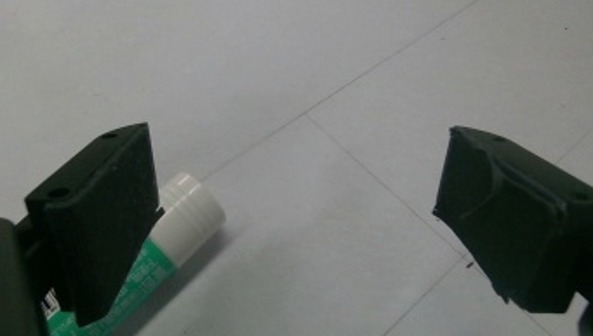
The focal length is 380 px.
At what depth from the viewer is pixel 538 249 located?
0.07 m

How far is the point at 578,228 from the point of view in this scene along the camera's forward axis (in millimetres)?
68

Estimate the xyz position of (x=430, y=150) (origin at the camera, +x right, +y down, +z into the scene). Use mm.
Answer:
(59, -8, 173)

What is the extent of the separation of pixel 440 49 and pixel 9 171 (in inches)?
8.64

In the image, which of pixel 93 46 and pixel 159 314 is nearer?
pixel 159 314

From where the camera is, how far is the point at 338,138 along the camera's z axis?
17.7cm

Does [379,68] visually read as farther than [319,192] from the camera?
Yes

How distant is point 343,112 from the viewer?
18.5cm

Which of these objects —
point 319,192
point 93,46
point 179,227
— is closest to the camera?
point 179,227

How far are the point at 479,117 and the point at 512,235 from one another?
0.392 feet

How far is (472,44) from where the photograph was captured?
0.21 m

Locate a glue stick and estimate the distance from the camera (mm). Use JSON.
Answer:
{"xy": [167, 242], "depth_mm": 127}

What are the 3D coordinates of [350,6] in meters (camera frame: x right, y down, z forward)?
(0.031, -0.095, 0.227)

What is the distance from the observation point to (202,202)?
135 mm

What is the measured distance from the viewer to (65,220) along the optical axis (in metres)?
0.07

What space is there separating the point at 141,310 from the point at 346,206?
8.9 cm

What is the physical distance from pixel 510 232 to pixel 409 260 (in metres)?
0.07

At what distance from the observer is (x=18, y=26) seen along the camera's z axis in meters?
0.21
